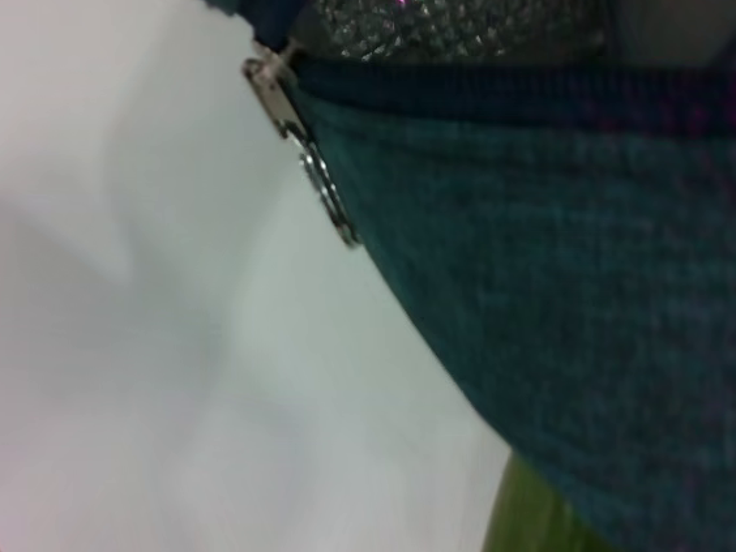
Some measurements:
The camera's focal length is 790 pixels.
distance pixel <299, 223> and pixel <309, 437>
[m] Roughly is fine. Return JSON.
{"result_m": 0.07}
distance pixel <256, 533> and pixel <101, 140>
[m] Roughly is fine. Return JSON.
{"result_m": 0.15}
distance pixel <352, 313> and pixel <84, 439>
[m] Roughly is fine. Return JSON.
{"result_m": 0.12}
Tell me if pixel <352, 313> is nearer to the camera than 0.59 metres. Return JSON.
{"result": true}
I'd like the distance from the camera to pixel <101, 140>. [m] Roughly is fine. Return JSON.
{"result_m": 0.30}
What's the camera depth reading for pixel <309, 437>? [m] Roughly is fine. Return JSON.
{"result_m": 0.26}
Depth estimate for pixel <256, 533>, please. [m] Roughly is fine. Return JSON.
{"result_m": 0.26}
